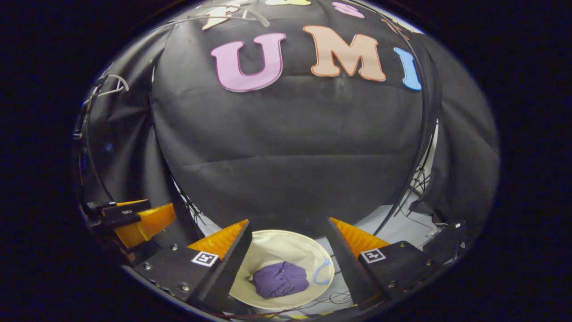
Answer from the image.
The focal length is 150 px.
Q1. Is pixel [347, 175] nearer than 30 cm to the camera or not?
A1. No.

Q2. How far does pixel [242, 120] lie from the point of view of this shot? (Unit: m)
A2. Approximately 0.494 m.

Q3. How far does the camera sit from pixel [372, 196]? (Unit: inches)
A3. Approximately 26.7 in.

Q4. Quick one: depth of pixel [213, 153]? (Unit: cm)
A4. Approximately 53.3 cm.

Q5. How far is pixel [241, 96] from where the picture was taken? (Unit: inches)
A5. Approximately 17.9 in.

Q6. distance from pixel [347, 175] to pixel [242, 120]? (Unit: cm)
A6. Approximately 51.2 cm.

